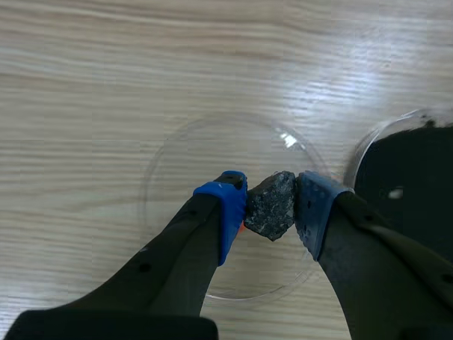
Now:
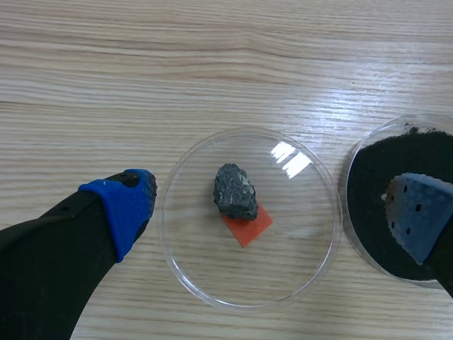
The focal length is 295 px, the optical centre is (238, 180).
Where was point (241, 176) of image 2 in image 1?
moved
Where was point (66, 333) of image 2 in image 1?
on the gripper
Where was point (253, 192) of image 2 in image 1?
moved
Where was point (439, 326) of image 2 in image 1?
hidden
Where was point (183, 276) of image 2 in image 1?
hidden
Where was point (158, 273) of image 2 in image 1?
hidden
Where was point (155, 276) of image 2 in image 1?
hidden
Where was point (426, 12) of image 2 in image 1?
out of view
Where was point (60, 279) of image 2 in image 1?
on the gripper
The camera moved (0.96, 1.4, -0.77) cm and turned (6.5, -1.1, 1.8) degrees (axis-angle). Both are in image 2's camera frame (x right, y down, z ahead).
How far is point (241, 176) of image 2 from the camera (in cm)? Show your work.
Match in image 1: it moved, so can't triangulate
Estimated depth ≈ 14.1 cm
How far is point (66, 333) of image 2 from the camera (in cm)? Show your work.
Match in image 1: it moves with the camera, so can't triangulate
Estimated depth ≈ 7.2 cm
